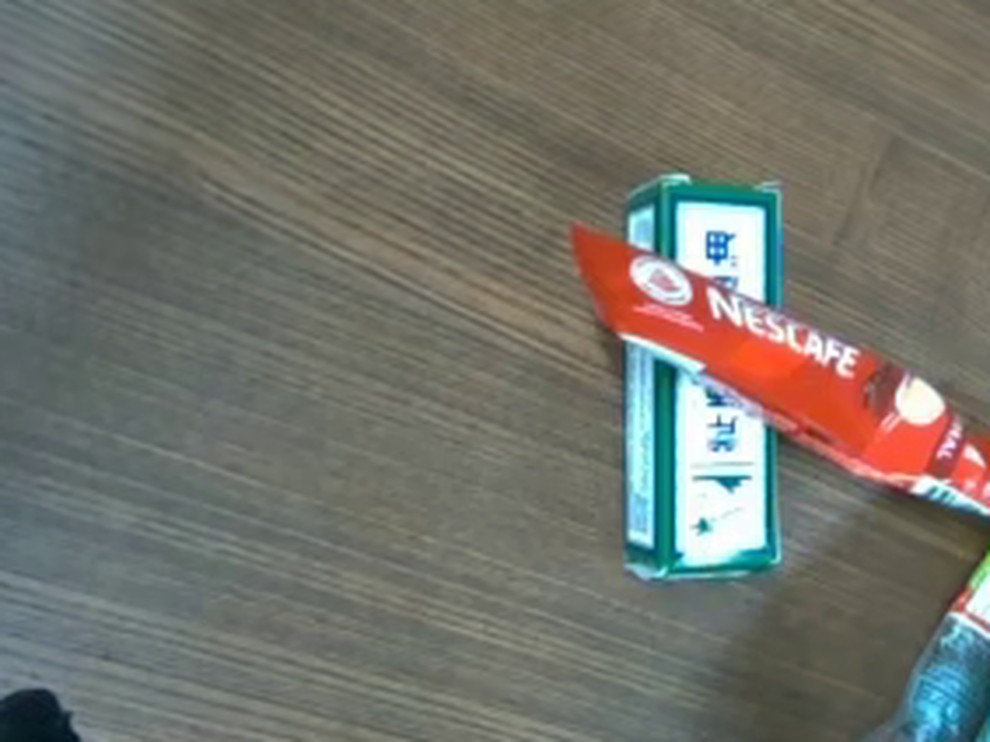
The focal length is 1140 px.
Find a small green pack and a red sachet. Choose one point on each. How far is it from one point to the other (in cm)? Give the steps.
Small green pack: pixel (704, 477), depth: about 27.2 cm
Red sachet: pixel (795, 372), depth: about 27.7 cm
Offset across the image: about 3.3 cm
Depth offset = 27.7 - 27.2 = 0.5 cm
Distance = sqrt(offset across the image^2 + depth offset^2) = sqrt(3.3^2 + 0.5^2) = 3.3 cm
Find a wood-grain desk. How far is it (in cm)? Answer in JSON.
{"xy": [162, 243], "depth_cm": 26.2}
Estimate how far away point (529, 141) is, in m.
0.291
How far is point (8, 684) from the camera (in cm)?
24.8
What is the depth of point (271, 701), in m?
0.266
